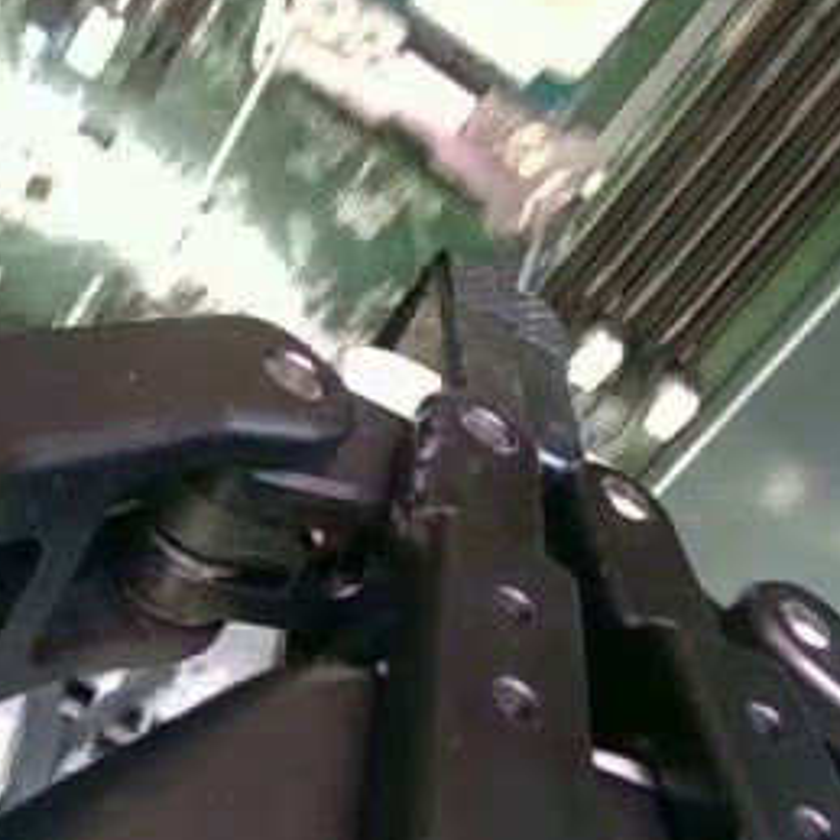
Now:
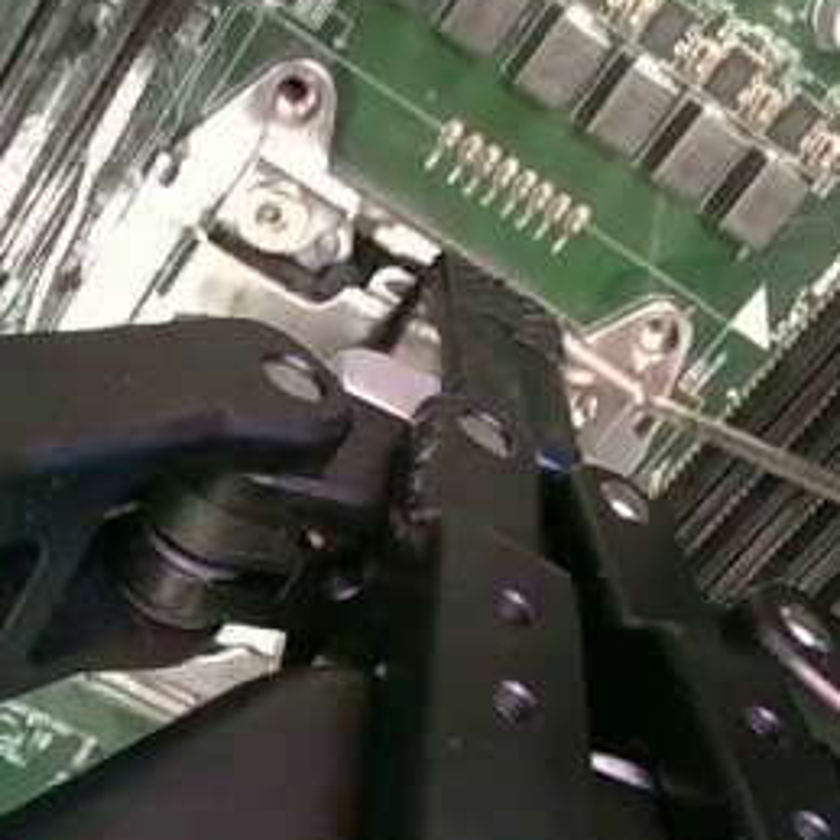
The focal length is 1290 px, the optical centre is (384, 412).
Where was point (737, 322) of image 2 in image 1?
out of view
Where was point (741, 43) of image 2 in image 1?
out of view
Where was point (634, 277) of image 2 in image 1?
out of view
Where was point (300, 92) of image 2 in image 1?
out of view
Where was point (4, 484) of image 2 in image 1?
on the gripper
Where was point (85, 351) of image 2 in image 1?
on the gripper
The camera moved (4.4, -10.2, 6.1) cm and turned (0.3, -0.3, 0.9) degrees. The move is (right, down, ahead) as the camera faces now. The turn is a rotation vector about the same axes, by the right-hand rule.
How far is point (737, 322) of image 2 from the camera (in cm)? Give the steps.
Same point in image 1: out of view, so can't triangulate
Depth ~ 17.1 cm
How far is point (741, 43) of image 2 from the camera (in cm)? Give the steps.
Same point in image 1: out of view, so can't triangulate
Depth ~ 15.4 cm
